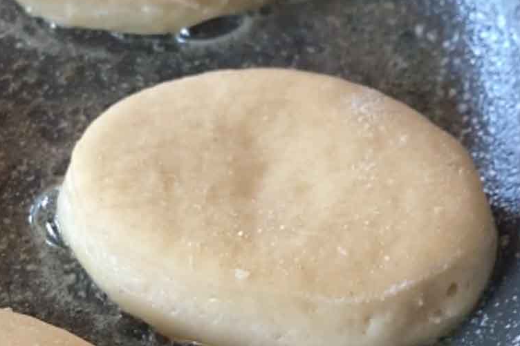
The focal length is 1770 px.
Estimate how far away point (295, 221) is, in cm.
29.6
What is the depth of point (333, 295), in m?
0.289
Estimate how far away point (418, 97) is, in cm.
33.5
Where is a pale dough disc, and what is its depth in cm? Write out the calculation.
Location: (279, 218)
Endpoints: (67, 181), (495, 251)
Size in pixels = √((495 − 67)² + (251 − 181)²) = 434 px
Actual size ≈ 7.3 cm
Depth = focal length × actual size ÷ size in pixels = 1770 × 7.3 ÷ 434 = 29.8 cm
